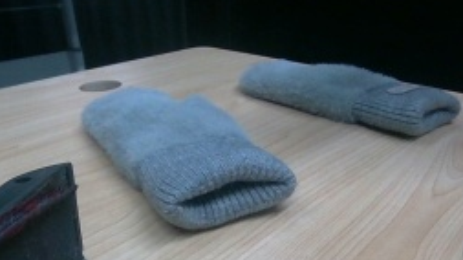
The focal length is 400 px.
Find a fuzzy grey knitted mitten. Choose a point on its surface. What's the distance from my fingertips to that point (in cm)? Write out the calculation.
Where the fingertips would meet: at (270, 193), depth ≈ 11.4 cm
Fuzzy grey knitted mitten: at (343, 92), depth ≈ 36.5 cm
Ahead = object depth - fingertip depth = 36.5 - 11.4 = 25.1 cm
Right of the fingertips ≈ 8.9 cm
Down from the fingertips ≈ -7.6 cm
Straight-line distance = sqrt(ahead^2 + right^2 + down^2) = sqrt(25.1^2 + 8.9^2 + (-7.6)^2) = 27.7 cm
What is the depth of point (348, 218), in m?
0.23
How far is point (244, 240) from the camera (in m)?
0.21
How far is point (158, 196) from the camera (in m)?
0.21
